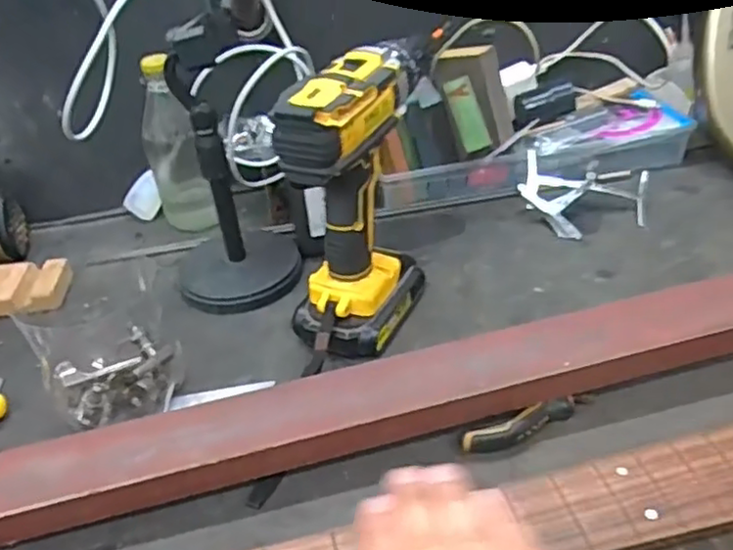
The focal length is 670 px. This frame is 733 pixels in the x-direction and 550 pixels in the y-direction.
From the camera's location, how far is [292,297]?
58.3cm

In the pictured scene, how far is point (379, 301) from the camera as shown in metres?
0.518

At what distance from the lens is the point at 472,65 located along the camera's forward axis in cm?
68.3

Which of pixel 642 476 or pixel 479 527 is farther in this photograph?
pixel 642 476

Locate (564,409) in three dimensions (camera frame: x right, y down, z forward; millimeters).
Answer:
(132, 90, 450)

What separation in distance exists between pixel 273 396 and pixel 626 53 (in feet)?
1.961

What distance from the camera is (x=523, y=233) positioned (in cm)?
64.3

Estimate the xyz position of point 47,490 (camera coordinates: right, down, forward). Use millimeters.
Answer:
(-190, 128, 401)

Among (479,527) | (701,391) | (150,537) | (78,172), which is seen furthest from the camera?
(78,172)

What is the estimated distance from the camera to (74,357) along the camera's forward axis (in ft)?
1.667

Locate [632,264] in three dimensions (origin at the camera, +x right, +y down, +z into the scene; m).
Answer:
(0.234, -0.009, 0.592)

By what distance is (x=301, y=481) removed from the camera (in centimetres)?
42.8

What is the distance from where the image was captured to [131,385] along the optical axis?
0.474 meters

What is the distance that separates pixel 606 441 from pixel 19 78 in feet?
1.967

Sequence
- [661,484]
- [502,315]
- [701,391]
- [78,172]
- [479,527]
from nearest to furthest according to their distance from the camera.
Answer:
[479,527]
[661,484]
[701,391]
[502,315]
[78,172]

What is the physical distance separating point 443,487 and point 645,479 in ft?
0.373

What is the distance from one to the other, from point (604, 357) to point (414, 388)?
0.126 metres

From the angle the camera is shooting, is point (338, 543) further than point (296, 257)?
No

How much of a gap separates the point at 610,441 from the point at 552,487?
87mm

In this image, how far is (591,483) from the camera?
37.3 centimetres

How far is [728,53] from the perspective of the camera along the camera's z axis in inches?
25.73

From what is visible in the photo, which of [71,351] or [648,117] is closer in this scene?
[71,351]

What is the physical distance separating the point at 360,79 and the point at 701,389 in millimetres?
314
